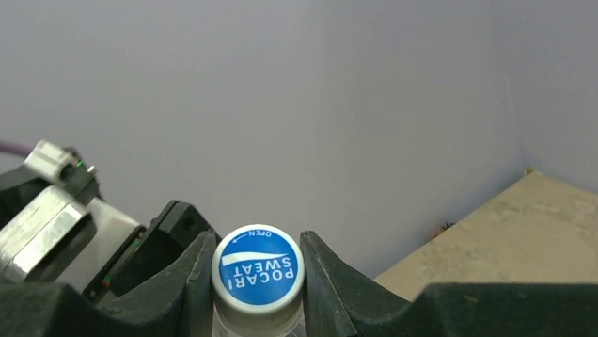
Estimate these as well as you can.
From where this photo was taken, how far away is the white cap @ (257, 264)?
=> around 12.1 cm
